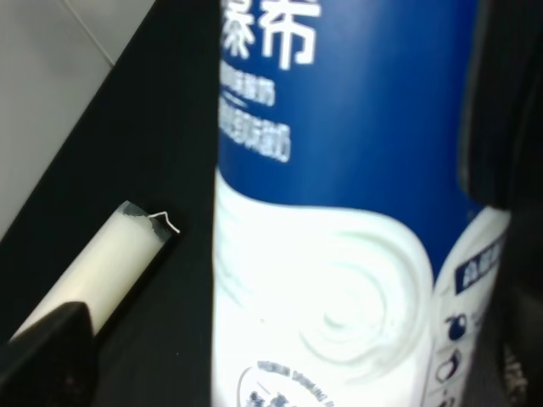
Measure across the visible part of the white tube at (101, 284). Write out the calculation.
True size ≈ 4.9 cm
Edges: (72, 261), (121, 301)
Apparent size = √((121 - 72)² + (301 - 261)²) = 63 px
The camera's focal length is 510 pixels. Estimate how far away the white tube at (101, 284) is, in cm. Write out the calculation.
Distance from the camera = focal length · true size / apparent size = 510 · 4.9 / 63 = 39.7 cm
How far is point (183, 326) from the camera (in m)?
0.410
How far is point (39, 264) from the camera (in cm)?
46.3
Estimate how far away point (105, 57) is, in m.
0.503
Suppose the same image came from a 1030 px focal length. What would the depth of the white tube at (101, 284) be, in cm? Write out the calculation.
Distance from the camera = focal length · true size / apparent size = 1030 · 4.9 / 63 = 80.1 cm
